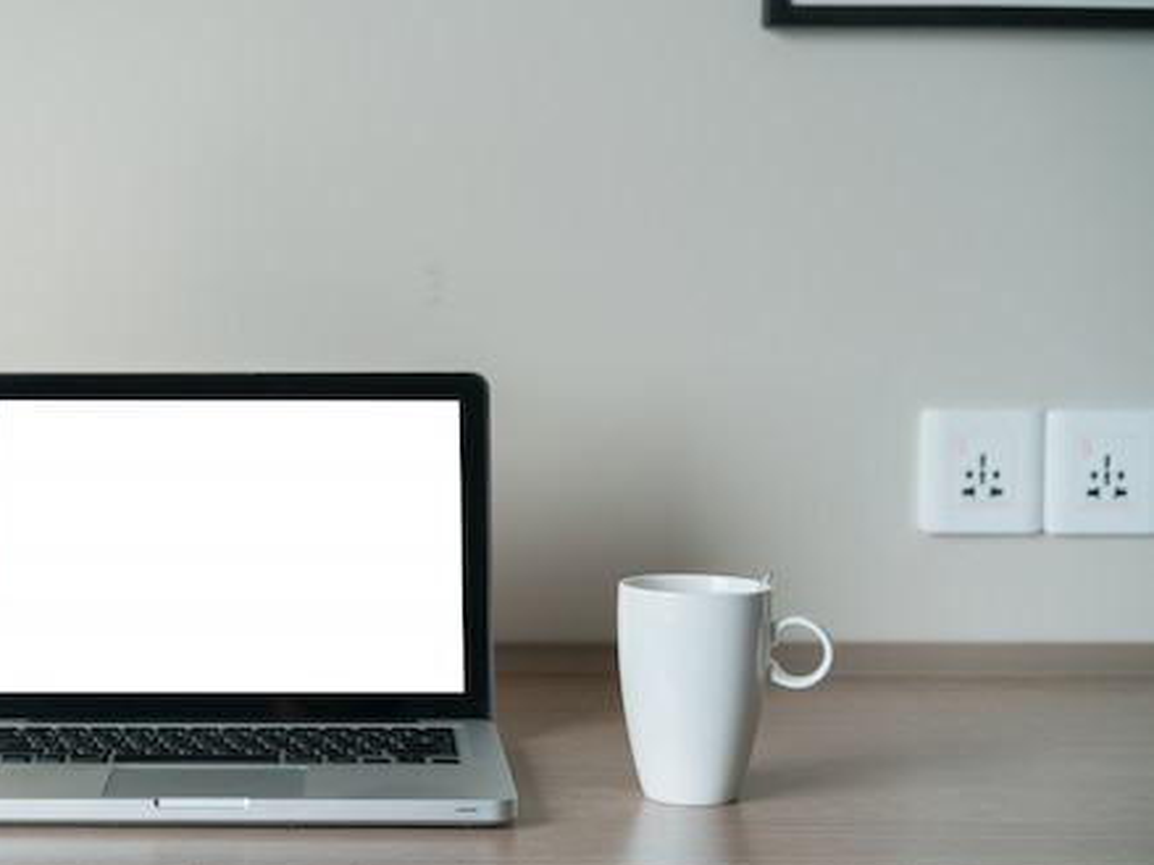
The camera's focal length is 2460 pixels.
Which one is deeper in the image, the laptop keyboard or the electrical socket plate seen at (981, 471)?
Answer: I'd go with the electrical socket plate.
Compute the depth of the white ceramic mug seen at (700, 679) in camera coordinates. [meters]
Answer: Depth: 1.4 meters.
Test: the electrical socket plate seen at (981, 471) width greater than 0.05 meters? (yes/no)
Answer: Yes.
